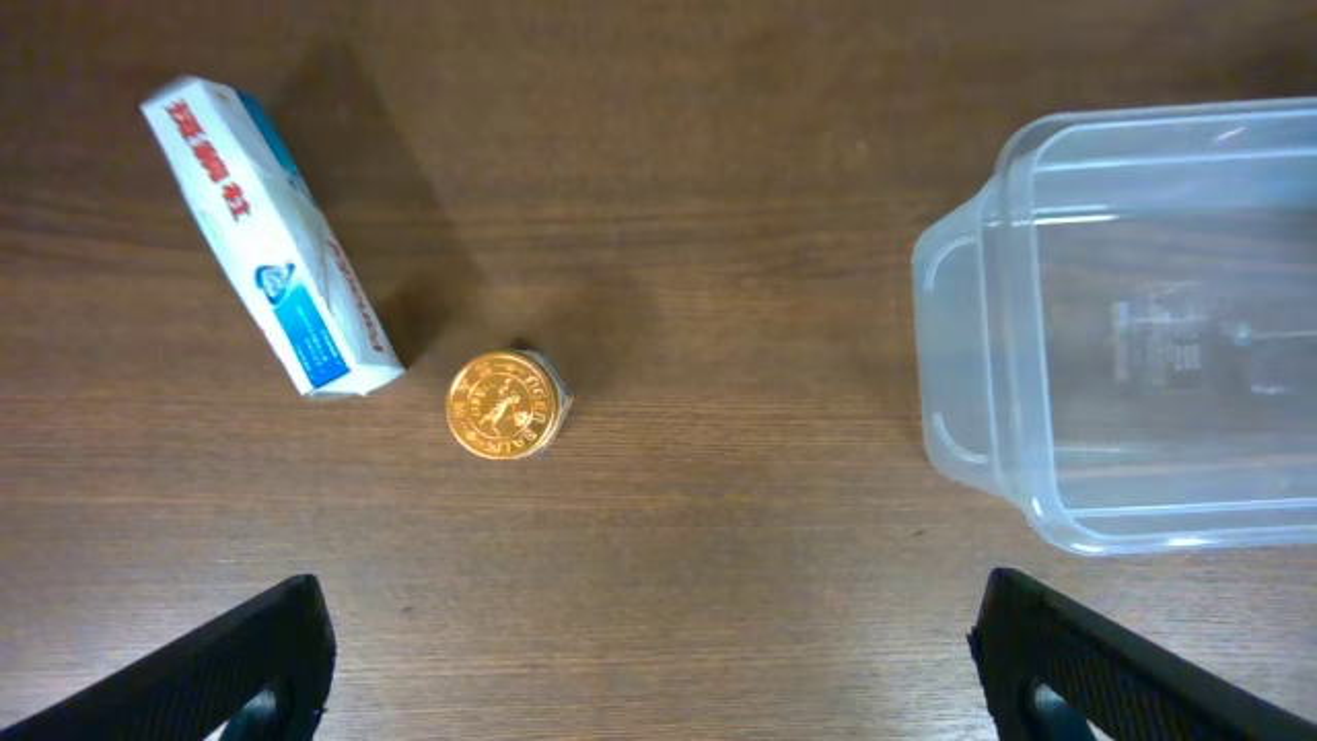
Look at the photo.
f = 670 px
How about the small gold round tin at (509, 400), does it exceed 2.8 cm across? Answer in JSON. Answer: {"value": true}
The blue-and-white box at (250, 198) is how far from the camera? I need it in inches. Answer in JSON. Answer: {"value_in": 9.4}
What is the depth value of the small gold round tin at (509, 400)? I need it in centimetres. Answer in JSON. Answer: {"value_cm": 23.6}
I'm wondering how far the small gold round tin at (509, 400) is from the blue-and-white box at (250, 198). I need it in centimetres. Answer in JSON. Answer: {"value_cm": 12.0}
